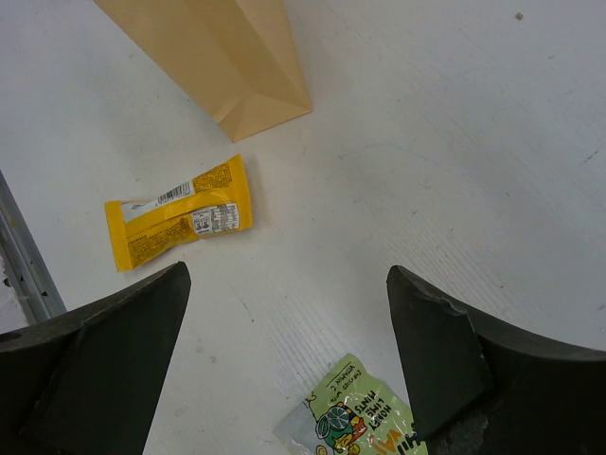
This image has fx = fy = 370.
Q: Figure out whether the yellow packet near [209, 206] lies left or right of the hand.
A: Left
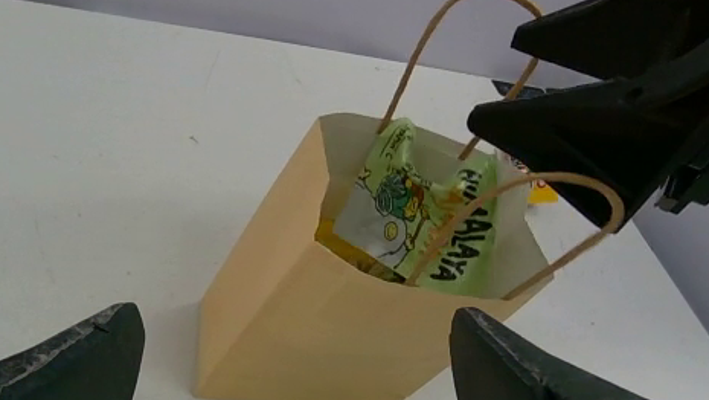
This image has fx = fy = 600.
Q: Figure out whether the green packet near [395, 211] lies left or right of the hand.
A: Right
